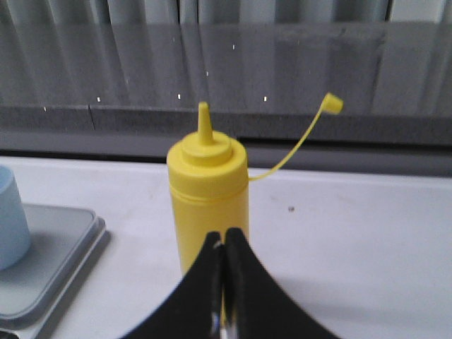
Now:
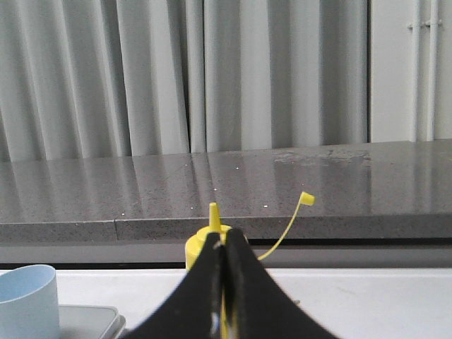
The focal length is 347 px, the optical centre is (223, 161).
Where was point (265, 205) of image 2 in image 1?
[265, 98]
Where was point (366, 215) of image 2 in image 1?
[381, 115]
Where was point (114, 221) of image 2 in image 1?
[88, 108]
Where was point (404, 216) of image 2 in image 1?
[425, 119]
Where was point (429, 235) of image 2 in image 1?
[448, 141]
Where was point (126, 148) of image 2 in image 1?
[103, 12]
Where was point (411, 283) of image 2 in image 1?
[416, 191]
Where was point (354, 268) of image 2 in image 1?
[355, 171]
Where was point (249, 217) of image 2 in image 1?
[246, 113]
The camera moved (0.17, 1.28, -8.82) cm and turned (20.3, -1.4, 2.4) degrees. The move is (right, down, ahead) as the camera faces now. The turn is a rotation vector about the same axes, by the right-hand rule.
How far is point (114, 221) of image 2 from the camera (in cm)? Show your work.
In image 1: (88, 108)
Lens distortion: small
With the camera's turn undone = (88, 108) rotated by (-20.3, 1.4, -2.4) degrees = (97, 238)
Shift in x = 97 − 114 = -17 px
Pixels from centre = 97 − 223 = -126 px
Depth = (focal length × move right − pixels from centre × move ahead) / shift = (347 × 0.17 − (-126) × (-8.82)) / (-17) = (58.99 − 1111.32) / (-17) = -1052.33 / (-17) = 61.9 cm
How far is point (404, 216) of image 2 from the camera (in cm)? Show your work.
In image 1: (425, 119)
Lens distortion: small
With the camera's turn undone = (425, 119) rotated by (-20.3, 1.4, -2.4) degrees = (441, 235)
Shift in x = 441 − 404 = 37 px
Pixels from centre = 441 − 223 = 218 px
Depth = (focal length × move right − pixels from centre × move ahead) / shift = (347 × 0.17 − 218 × (-8.82)) / 37 = (58.99 − (-1922.76)) / 37 = 1981.75 / 37 = 53.6 cm
